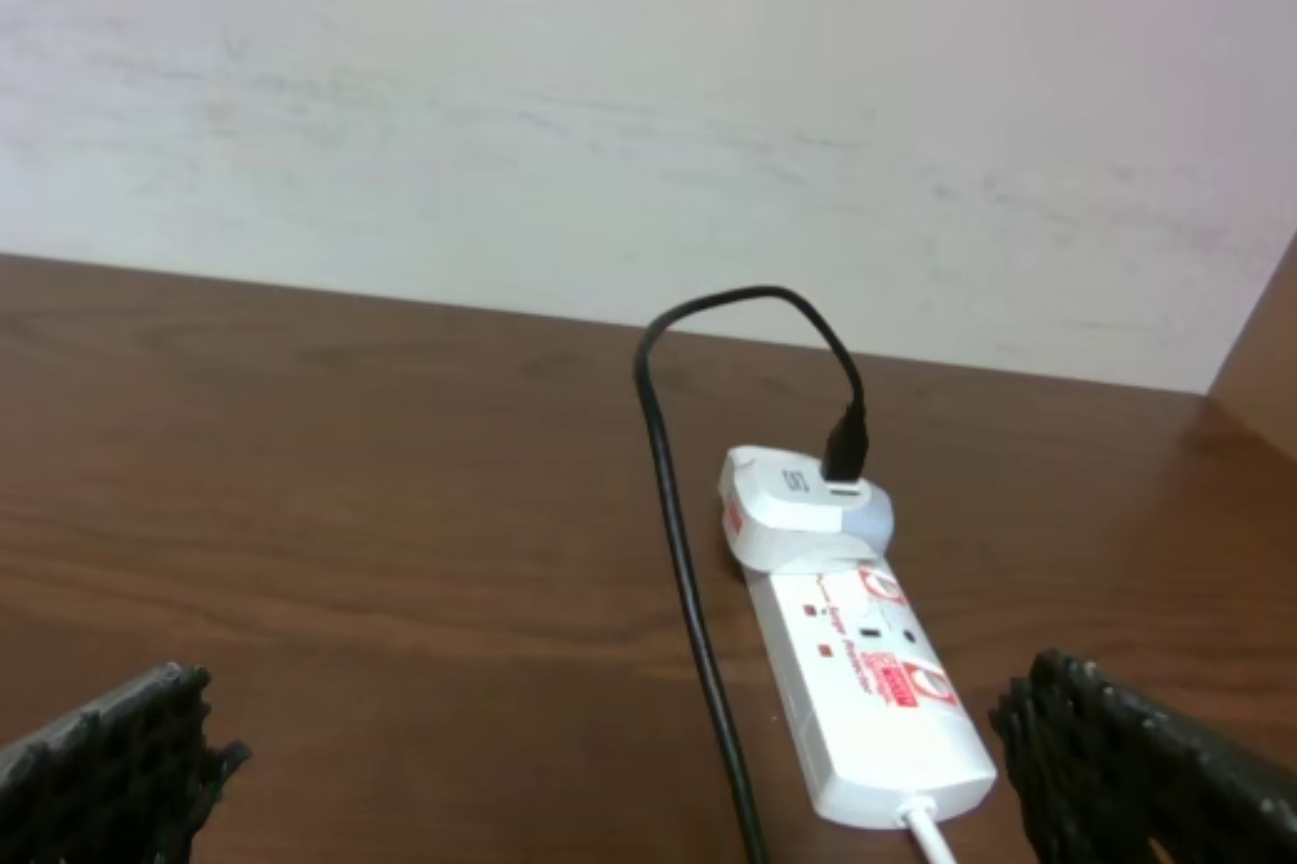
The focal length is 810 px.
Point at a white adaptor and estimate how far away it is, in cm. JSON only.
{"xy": [892, 755], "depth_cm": 27.3}
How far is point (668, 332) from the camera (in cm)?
61.1
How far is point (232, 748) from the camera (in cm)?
25.1
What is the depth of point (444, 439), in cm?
44.6
